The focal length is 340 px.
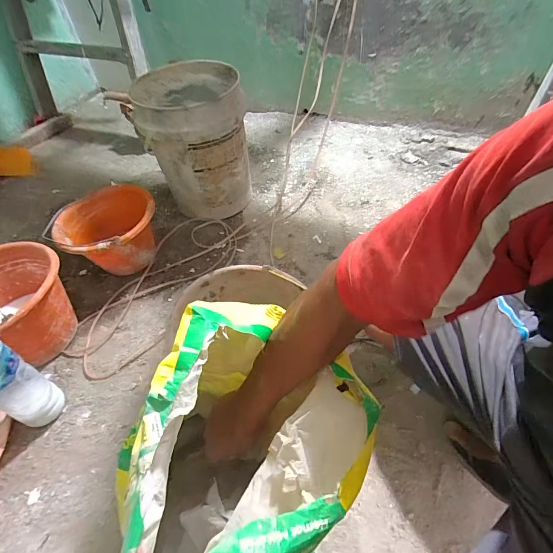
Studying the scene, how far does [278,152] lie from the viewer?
1.351 m

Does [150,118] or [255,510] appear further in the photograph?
[150,118]

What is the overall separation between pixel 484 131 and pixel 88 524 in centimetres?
161.5

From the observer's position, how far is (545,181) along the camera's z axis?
0.569 ft

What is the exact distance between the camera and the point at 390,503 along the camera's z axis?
2.023 ft

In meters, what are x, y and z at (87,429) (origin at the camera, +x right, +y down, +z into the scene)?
(-0.400, 0.323, 0.728)

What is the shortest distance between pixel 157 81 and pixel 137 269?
20.71 inches

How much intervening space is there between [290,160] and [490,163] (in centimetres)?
116.9

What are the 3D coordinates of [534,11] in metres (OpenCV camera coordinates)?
(0.732, -0.753, 0.956)

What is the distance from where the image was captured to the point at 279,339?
15.39 inches

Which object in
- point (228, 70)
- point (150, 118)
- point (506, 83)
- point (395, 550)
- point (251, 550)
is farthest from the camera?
point (506, 83)

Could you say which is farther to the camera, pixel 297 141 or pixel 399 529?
pixel 297 141

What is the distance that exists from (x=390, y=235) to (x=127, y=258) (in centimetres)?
83.4

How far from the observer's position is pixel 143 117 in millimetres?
857

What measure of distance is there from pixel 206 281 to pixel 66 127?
1244 mm

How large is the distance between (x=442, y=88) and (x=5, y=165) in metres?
1.642

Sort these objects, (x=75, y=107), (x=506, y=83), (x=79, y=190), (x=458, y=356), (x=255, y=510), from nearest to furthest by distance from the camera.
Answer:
(x=255, y=510)
(x=458, y=356)
(x=506, y=83)
(x=79, y=190)
(x=75, y=107)

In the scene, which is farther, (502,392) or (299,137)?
(299,137)

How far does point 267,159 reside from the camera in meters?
1.315

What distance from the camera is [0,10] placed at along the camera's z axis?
1222mm

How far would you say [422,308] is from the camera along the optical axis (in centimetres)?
27.4

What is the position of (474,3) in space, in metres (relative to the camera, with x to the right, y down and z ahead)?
(0.588, -0.810, 1.000)

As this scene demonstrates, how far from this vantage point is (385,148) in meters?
1.323
